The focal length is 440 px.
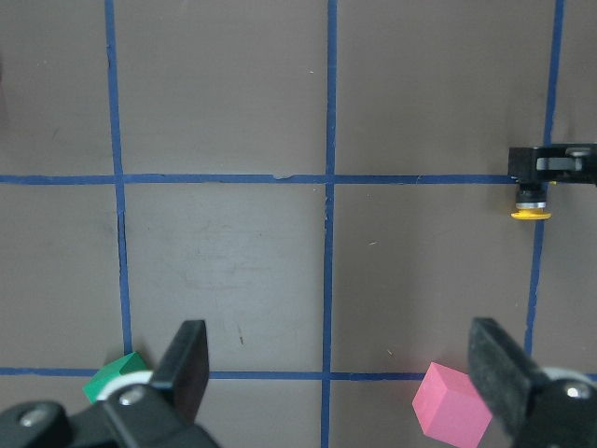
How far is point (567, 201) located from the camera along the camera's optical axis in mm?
488

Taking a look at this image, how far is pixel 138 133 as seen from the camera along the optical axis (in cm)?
48.2

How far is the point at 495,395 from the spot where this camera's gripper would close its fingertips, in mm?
56

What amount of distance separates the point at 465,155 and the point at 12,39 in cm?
50.9

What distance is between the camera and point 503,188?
0.487m

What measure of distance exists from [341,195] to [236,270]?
149 mm

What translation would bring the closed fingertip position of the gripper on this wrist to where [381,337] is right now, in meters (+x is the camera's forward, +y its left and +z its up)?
(0.356, -0.077, -0.097)

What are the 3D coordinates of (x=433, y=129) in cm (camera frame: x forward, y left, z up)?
(47.7, -13.9, 10.2)

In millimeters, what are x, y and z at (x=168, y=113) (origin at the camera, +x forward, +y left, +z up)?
(478, 151, 120)

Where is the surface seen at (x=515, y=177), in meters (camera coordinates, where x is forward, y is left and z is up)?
(0.469, -0.225, 0.048)

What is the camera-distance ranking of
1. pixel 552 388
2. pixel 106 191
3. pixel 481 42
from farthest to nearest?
pixel 106 191
pixel 481 42
pixel 552 388

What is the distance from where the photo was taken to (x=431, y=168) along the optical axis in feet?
1.588

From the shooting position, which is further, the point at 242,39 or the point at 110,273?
the point at 110,273

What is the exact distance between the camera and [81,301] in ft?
1.685

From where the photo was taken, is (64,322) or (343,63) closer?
(343,63)

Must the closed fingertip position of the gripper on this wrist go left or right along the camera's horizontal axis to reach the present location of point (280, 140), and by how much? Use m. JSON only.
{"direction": "left", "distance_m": 0.040}

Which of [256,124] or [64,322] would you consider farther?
[64,322]

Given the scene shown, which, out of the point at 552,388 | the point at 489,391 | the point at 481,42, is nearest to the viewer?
the point at 552,388

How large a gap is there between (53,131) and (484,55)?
18.81 inches

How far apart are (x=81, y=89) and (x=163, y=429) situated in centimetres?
48.5

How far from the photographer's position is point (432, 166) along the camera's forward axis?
48.4 centimetres

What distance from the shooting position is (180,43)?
46.6cm

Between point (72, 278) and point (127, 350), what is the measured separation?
107 millimetres

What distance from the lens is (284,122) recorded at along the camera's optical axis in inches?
18.82

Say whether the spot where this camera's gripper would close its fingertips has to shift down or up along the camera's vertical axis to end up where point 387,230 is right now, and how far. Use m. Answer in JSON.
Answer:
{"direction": "up", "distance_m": 0.030}

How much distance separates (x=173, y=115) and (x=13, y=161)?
0.622ft

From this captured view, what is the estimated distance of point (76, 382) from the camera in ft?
1.739
